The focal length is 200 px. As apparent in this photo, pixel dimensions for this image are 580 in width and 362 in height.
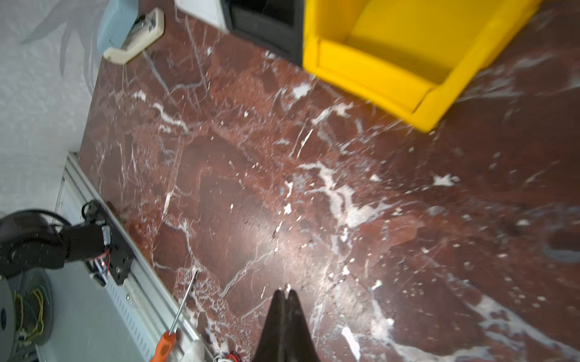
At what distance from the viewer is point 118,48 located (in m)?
0.387

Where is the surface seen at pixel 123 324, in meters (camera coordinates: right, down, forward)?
(-0.298, 0.251, 0.383)

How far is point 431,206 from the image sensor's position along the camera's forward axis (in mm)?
166

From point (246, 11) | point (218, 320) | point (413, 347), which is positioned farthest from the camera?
point (218, 320)

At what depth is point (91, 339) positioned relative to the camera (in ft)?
1.459

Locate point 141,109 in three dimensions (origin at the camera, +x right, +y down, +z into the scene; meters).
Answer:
(-0.267, -0.131, 0.388)

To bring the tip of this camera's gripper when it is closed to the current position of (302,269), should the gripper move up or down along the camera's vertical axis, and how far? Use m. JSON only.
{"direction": "down", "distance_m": 0.037}

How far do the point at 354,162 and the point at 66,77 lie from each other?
0.711 metres

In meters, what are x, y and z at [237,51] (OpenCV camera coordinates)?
(-0.061, -0.166, 0.276)

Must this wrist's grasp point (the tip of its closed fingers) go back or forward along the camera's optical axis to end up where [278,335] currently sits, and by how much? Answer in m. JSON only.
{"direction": "back", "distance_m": 0.028}

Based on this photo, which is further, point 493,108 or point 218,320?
point 218,320

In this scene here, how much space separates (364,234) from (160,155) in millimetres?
340

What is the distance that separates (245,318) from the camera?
0.826 feet

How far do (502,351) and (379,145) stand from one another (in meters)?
0.164

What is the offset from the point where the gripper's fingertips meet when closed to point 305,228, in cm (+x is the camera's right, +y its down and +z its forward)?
(2.6, -0.4, 12.4)

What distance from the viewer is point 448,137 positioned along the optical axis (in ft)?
0.535

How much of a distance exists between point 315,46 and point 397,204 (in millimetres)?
144

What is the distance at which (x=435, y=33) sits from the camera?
167 mm

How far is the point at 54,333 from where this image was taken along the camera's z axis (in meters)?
0.556

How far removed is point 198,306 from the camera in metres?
0.294

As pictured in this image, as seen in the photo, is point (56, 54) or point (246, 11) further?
point (56, 54)

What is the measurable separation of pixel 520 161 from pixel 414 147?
64mm

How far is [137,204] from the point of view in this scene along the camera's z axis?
1.255ft

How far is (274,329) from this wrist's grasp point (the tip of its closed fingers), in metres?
0.026

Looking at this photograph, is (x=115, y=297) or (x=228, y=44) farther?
(x=115, y=297)

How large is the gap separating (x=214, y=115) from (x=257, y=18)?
131 mm

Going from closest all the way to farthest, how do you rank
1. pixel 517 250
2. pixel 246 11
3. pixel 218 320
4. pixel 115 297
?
pixel 517 250
pixel 246 11
pixel 218 320
pixel 115 297
